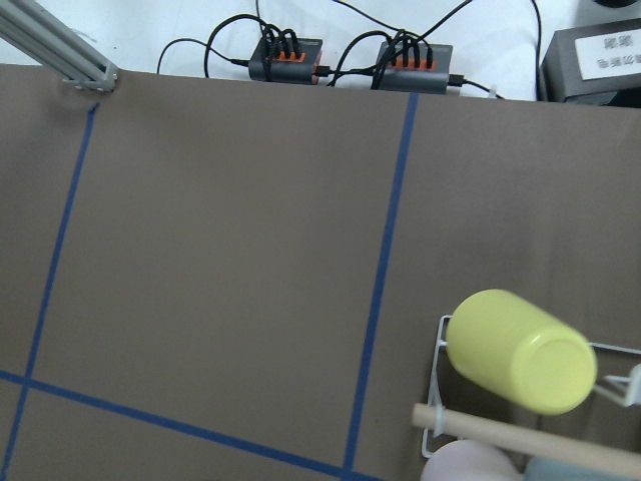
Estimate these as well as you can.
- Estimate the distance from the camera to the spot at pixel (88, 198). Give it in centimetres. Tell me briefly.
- Close to 57.0 cm.
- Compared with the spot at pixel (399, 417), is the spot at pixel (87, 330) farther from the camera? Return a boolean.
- True
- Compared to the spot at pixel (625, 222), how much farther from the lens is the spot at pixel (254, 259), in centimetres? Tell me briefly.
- 8.0 cm more distance.
